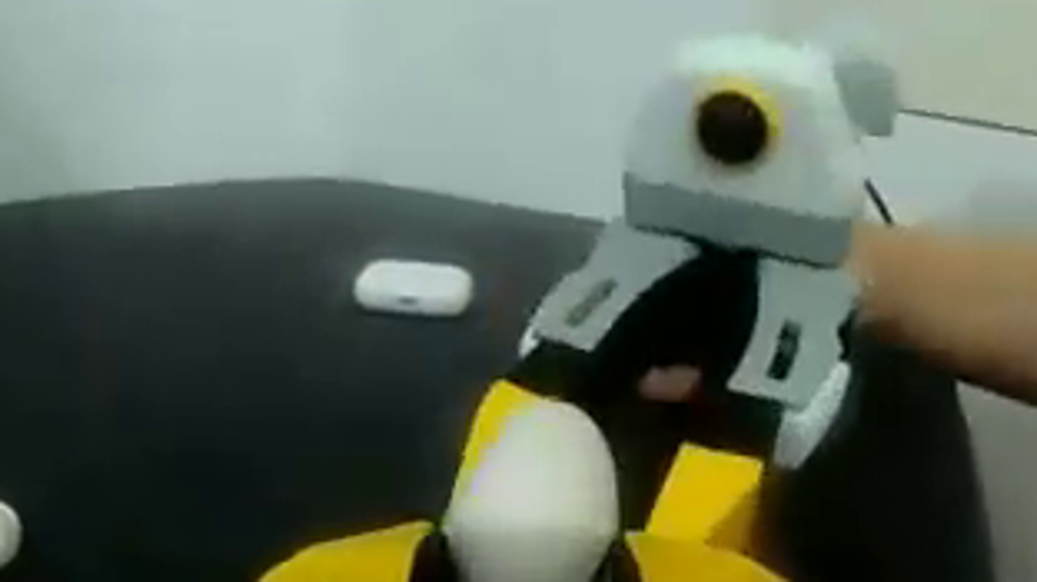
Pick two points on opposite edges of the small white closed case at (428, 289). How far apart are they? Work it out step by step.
Physical span ≈ 6.1 cm
Opposite edges: (353, 289), (473, 289)
Span in pixels = 473 - 353 = 120 px
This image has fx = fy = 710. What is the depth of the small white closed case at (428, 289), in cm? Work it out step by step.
Depth = focal length × physical span / span in pixels = 710 × 6.1 / 120 = 36.1 cm
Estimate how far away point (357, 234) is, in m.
0.53
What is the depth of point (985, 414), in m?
0.54
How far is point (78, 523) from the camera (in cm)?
13.4
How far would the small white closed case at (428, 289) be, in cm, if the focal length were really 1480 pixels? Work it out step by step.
Depth = focal length × physical span / span in pixels = 1480 × 6.1 / 120 = 75.2 cm
